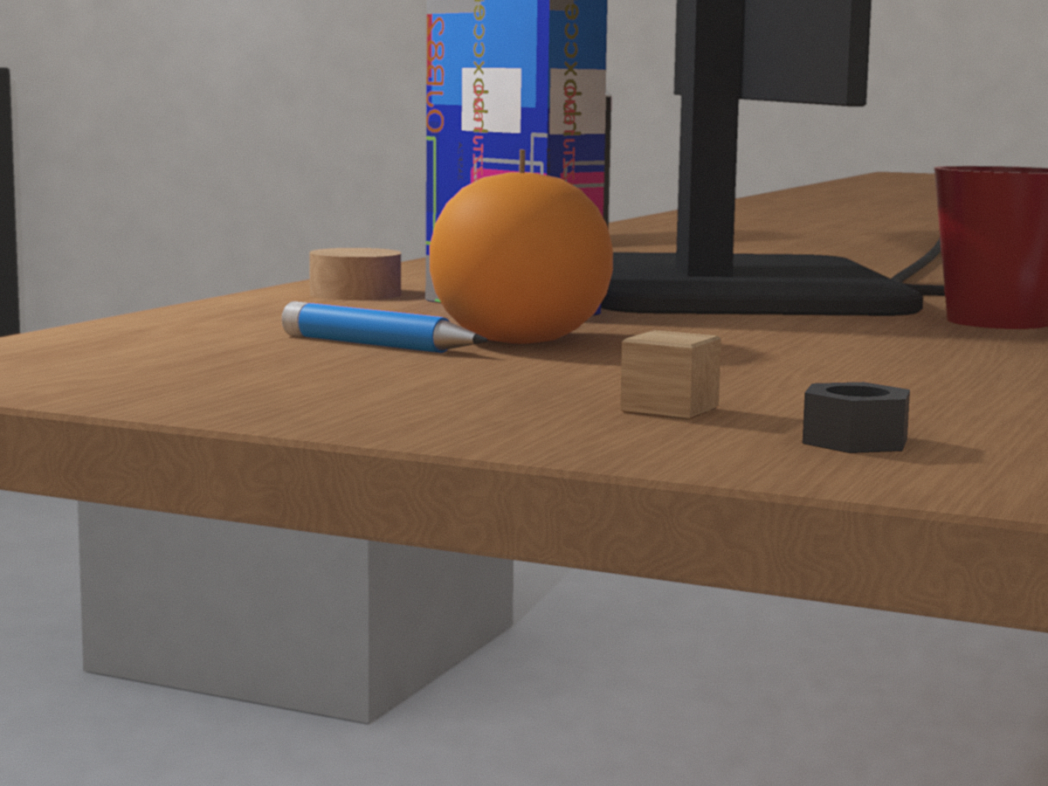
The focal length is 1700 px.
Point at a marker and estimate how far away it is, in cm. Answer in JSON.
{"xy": [375, 327], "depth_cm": 73.5}
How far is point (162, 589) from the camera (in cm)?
208.8
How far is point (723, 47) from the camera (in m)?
0.92
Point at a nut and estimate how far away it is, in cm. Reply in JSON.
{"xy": [856, 417], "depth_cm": 53.8}
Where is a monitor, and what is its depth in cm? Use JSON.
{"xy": [713, 82], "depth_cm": 92.1}
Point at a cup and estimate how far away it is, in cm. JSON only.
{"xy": [994, 244], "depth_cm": 81.4}
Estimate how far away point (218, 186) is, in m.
3.48
